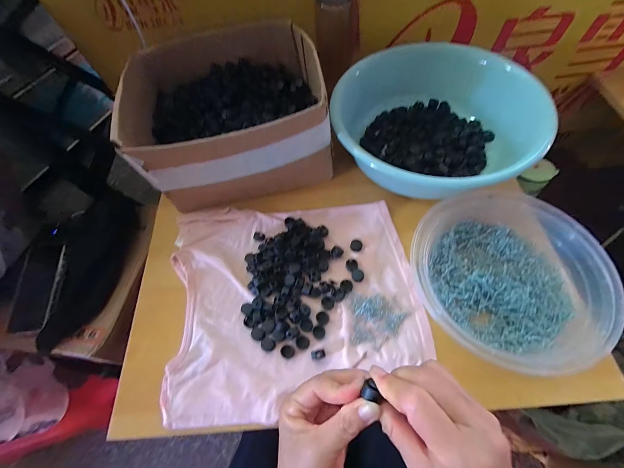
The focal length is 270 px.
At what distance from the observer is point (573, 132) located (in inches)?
28.32

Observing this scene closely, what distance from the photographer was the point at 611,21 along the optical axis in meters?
0.50

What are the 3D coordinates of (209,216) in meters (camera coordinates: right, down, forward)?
(-0.165, -0.028, 0.427)

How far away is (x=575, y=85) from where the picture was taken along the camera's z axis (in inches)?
23.75

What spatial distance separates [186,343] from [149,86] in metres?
0.39

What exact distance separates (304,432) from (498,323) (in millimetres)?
257

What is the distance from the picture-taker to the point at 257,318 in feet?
1.14

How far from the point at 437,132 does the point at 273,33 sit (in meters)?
0.32

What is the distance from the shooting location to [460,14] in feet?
1.55

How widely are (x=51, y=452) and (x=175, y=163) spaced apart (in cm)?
96.3

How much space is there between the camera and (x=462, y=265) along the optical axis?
1.135 feet

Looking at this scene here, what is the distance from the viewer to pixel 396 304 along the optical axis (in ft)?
1.15

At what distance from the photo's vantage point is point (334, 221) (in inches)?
16.19

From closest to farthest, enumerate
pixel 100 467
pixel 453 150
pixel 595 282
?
pixel 595 282, pixel 453 150, pixel 100 467

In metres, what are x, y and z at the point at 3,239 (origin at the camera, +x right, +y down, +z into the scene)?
(-0.618, 0.011, 0.533)

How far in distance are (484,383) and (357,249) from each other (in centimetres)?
22.5

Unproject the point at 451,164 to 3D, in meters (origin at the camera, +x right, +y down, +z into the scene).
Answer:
(0.211, -0.104, 0.402)

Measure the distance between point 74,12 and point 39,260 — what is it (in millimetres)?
417

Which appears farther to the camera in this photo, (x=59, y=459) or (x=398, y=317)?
(x=59, y=459)

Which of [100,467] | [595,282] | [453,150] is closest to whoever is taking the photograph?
[595,282]

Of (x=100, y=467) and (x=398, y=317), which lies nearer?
(x=398, y=317)

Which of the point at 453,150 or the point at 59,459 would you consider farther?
the point at 59,459

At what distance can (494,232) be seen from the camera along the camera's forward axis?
0.37 meters
